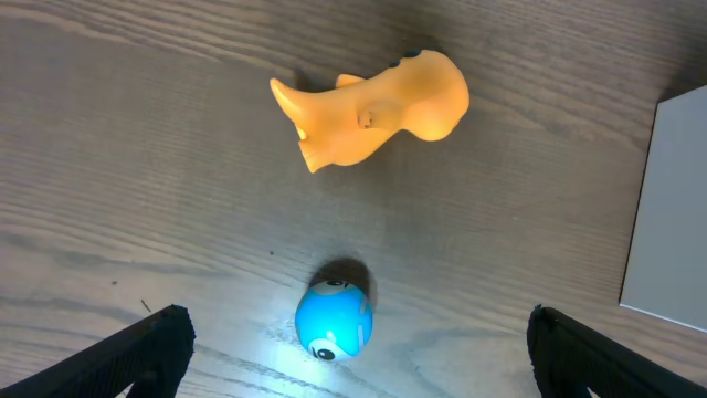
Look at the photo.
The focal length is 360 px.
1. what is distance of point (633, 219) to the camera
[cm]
31.5
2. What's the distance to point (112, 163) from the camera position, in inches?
12.2
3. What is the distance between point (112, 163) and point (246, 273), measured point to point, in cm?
15.3
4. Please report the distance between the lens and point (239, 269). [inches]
12.1
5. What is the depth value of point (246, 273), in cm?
30.8
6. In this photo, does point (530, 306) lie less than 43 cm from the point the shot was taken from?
yes
